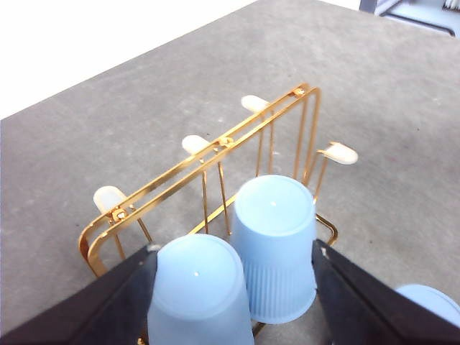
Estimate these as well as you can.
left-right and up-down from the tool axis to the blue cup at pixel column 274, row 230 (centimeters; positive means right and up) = [+2.5, -4.1]
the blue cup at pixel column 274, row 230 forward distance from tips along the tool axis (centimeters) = 8.4
